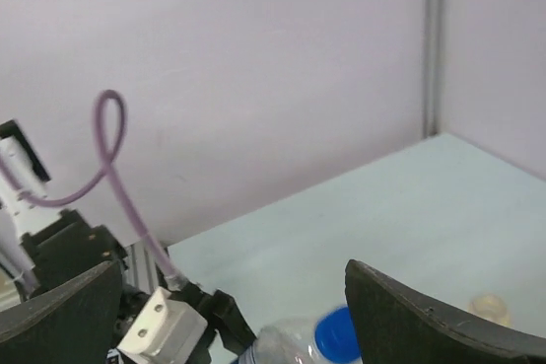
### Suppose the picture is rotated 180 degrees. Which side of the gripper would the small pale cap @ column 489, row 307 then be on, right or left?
left

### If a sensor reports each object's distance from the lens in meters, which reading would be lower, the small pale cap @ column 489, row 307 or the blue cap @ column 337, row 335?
the blue cap

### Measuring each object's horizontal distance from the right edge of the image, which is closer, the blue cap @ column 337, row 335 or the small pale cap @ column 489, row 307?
the small pale cap

